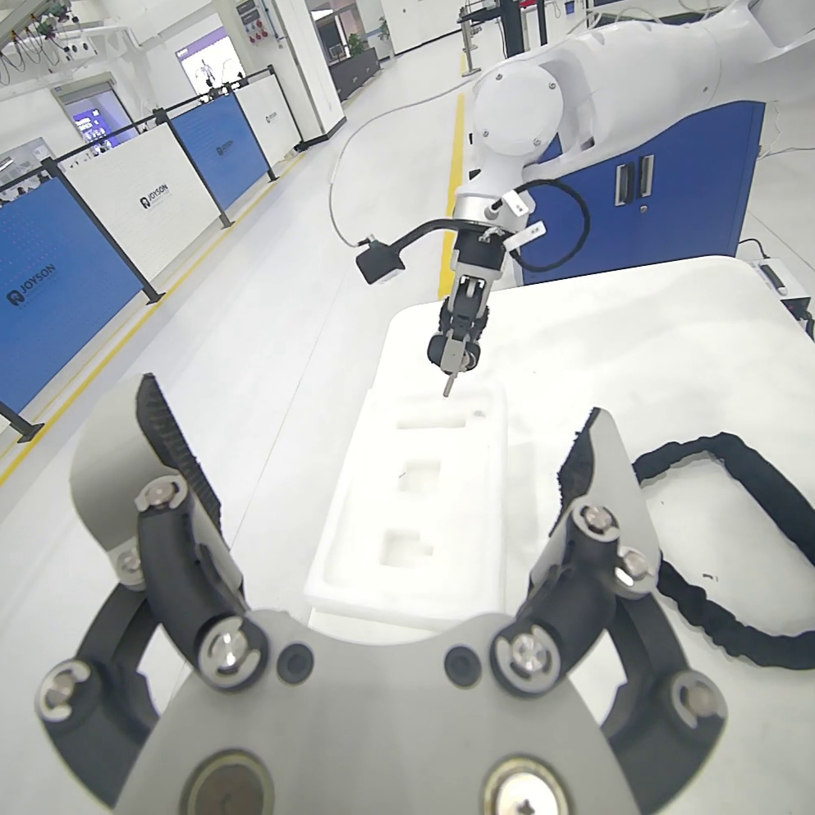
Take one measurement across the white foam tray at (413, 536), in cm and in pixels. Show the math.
True span ≈ 19.7 cm
Edges: (331, 502), (502, 505)
Apparent span = √((502 − 331)² + (505 − 502)²) = 171 px
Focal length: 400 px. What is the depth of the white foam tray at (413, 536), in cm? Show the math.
Distance from the camera = focal length × true span ÷ apparent span = 400 × 19.7 ÷ 171 = 46.1 cm
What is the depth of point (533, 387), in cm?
55.7
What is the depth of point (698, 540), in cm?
35.7
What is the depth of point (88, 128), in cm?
522.1
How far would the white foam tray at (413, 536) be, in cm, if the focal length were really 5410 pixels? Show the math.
Distance from the camera = focal length × true span ÷ apparent span = 5410 × 19.7 ÷ 171 = 623.3 cm
